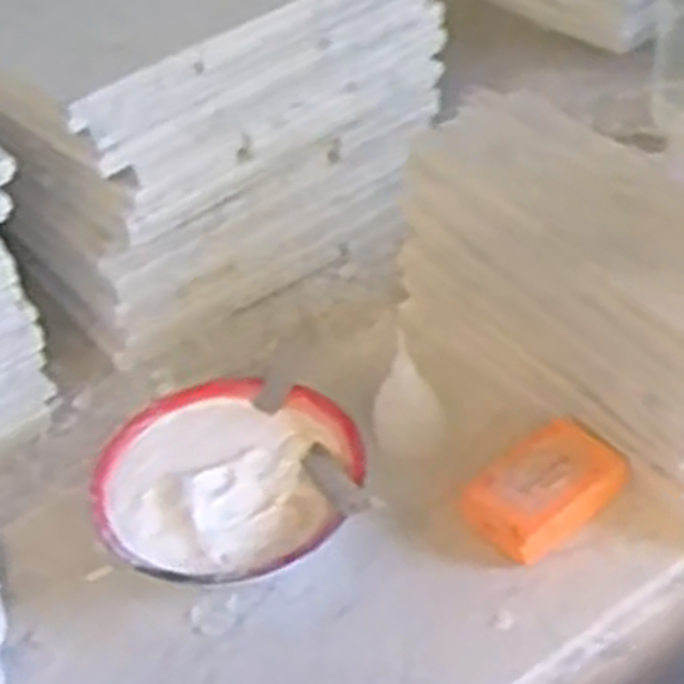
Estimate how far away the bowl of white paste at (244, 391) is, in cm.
80.4
